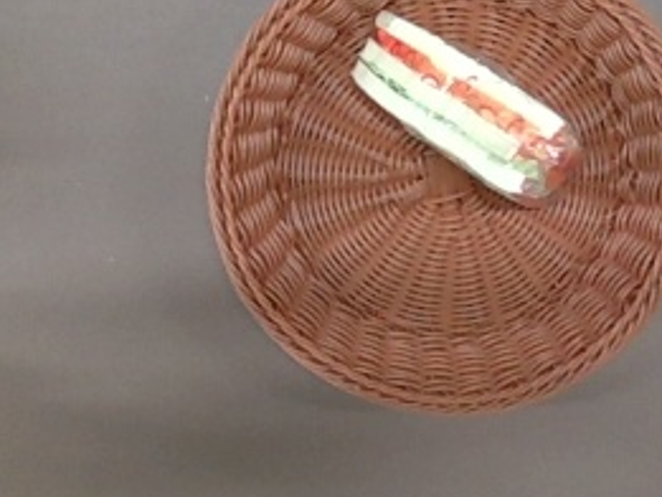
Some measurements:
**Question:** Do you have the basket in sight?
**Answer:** yes

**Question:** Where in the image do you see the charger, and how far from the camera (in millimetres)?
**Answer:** not in view

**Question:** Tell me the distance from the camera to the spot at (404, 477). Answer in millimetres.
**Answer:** 680 millimetres

